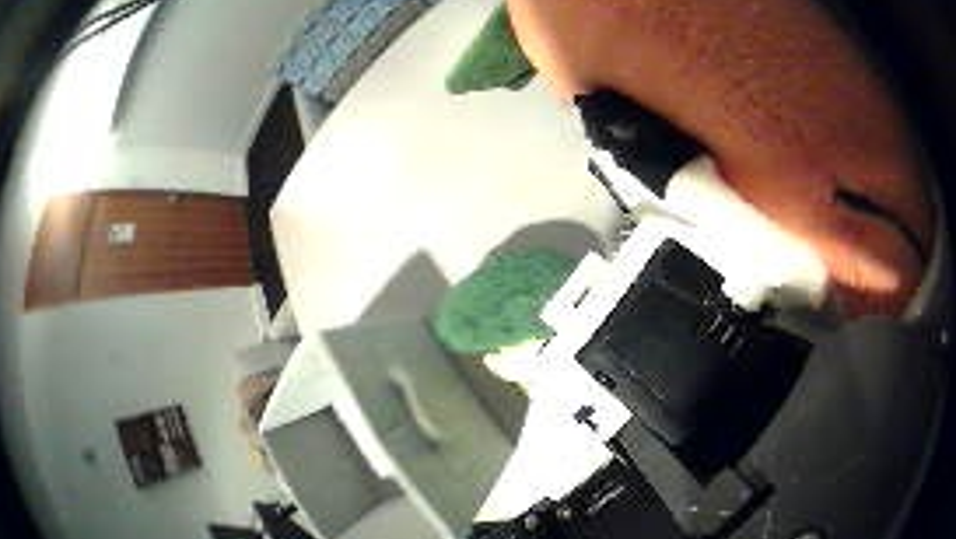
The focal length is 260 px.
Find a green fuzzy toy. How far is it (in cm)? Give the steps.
Location: (492, 313)
Endpoints: (501, 253), (511, 344)
Size in the image = sqrt((511 - 501)^2 + (344 - 253)^2) = 92 px
True size: about 7.8 cm
Depth = focal length * true size / size in the image = 260 * 7.8 / 92 = 22.0 cm
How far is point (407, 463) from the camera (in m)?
0.20
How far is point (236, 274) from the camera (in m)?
2.26
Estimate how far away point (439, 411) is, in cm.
26.8
